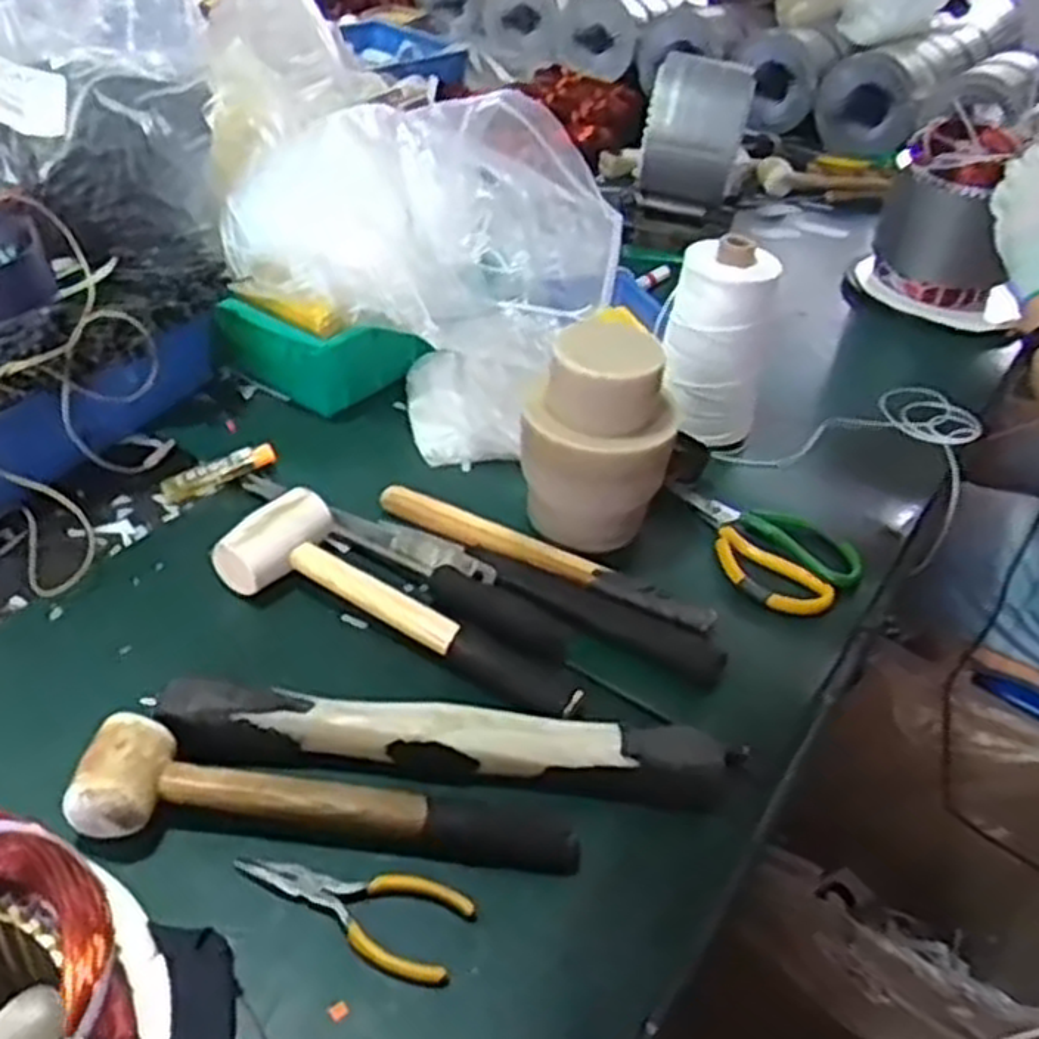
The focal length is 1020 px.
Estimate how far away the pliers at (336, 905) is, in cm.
51.1
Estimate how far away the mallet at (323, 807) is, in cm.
54.2
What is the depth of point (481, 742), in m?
0.565
